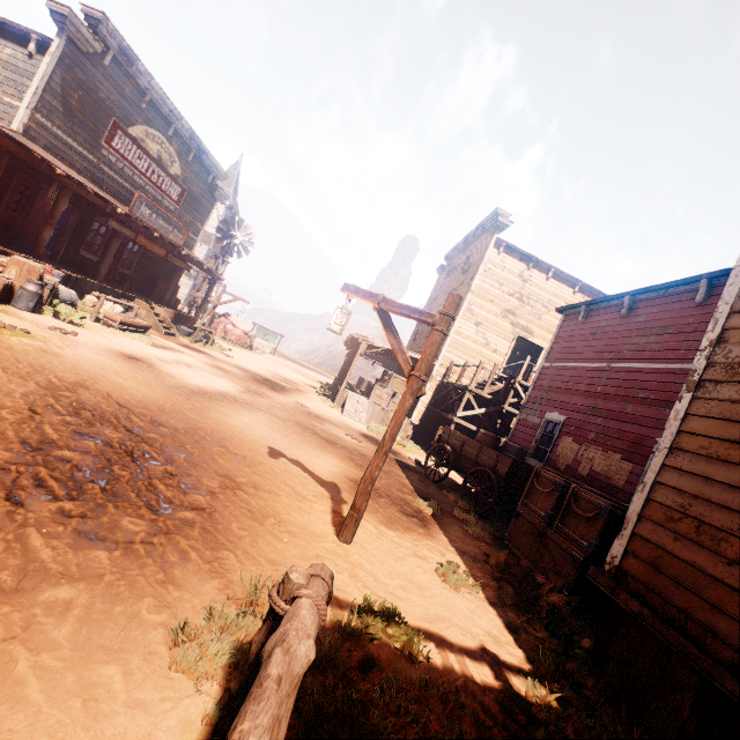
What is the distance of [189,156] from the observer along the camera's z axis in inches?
699

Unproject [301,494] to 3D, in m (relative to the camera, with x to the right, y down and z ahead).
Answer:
(-1.02, 1.85, 5.50)

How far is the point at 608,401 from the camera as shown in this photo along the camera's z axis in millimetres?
9477

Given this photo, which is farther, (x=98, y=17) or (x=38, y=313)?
(x=98, y=17)

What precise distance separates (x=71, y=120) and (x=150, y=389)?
1158 cm

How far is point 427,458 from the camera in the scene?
11.4 metres

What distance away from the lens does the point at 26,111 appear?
1108 cm

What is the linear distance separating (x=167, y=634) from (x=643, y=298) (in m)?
12.0

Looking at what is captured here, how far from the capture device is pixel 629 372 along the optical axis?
927cm

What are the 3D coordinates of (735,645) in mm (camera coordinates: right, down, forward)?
(2998, 2259, 3031)

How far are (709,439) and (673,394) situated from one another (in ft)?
16.0

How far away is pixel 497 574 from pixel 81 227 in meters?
17.9

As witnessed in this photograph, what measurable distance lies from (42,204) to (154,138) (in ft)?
17.8

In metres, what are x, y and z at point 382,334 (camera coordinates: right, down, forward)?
(2.39, -6.95, 72.88)

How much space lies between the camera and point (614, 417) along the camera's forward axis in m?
9.08

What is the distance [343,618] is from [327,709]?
89 centimetres

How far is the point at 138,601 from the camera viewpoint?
2439mm

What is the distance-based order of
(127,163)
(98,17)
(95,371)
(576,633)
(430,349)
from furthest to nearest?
(127,163) → (98,17) → (95,371) → (576,633) → (430,349)

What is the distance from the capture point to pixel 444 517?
7.69 meters

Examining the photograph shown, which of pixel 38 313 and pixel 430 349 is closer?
pixel 430 349

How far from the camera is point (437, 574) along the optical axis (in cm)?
479

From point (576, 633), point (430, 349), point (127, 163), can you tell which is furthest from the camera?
point (127, 163)
